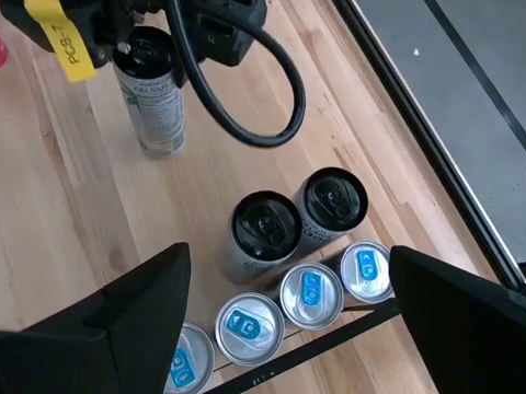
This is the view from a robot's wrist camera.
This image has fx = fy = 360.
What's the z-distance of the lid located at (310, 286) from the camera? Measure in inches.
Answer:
11.0in.
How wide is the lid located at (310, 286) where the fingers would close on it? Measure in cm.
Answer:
5.1cm.
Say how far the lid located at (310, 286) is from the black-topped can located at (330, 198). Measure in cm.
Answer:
7.1cm.
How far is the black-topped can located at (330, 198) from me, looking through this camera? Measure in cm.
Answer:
28.6cm.
